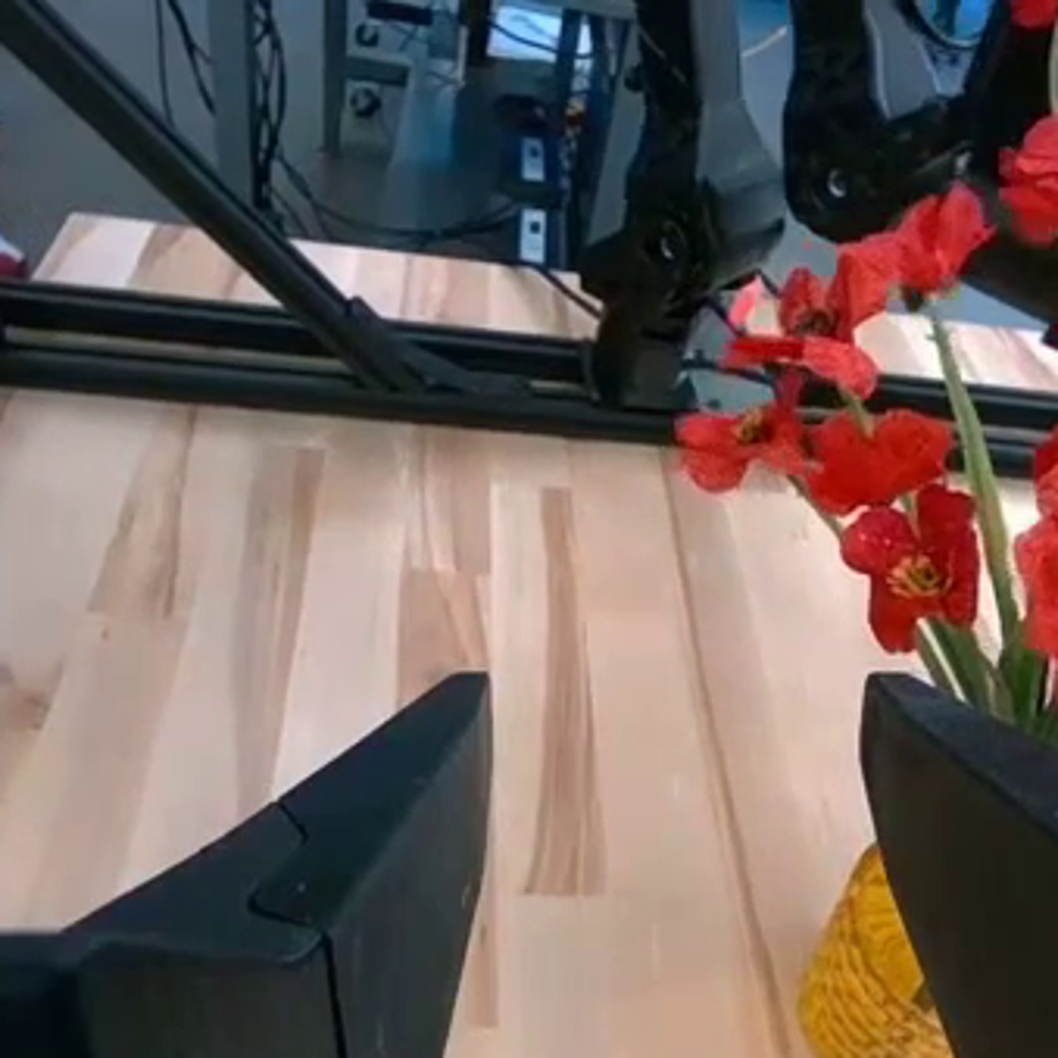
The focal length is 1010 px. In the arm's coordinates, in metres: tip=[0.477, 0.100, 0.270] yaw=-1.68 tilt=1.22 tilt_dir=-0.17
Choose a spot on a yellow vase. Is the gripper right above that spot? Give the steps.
Yellow vase: at (894, 984)
Where the gripper would land: below the image
Offset right in the image ≈ 0.115 m
Offset up in the image ≈ 0.080 m
Image right, in the arm's axes = (cos(yaw), sin(yaw)) = (cos(-1.68), sin(-1.68)) = (-0.109, -0.994)
Image up, in the arm's axes = (-sin(yaw), cos(yaw)) = (0.994, -0.109)
Move = offset right × image right + offset up × image up = 0.115 × (-0.109, -0.994) + 0.080 × (0.994, -0.109) = (0.067, -0.123) m
Goal = tip + move = (0.477, 0.100) + (0.067, -0.123) = (0.544, -0.023) m
Distance to move = √(0.067² + (-0.123)²) = 0.140 m
Lined up (within 0.02 m)? 0.140 ≥ 0.02, so no
